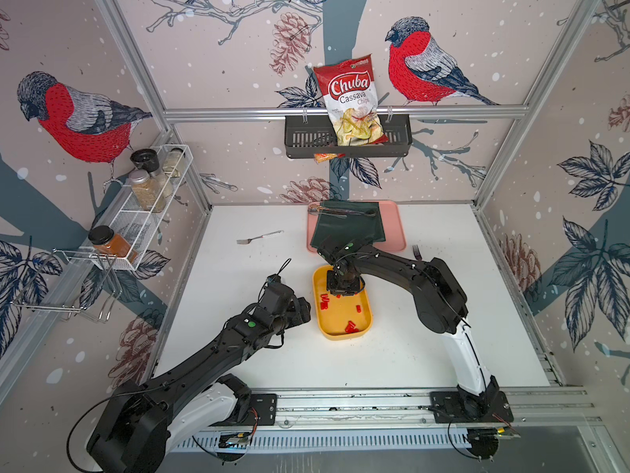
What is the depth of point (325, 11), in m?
0.769
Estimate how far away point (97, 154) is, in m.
0.719
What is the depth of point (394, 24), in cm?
79.4
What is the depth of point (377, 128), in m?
0.902
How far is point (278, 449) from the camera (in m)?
0.706
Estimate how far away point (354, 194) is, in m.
1.256
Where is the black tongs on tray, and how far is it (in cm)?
(314, 207), 121.3 cm
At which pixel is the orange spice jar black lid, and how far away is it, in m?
(103, 238), 0.596 m
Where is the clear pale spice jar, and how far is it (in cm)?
(171, 159), 87.1 cm
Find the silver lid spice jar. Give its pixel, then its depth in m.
(147, 189), 0.727 m
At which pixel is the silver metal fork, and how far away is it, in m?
(247, 241), 1.103 m
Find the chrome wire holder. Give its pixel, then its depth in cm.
(87, 287), 68.6 cm
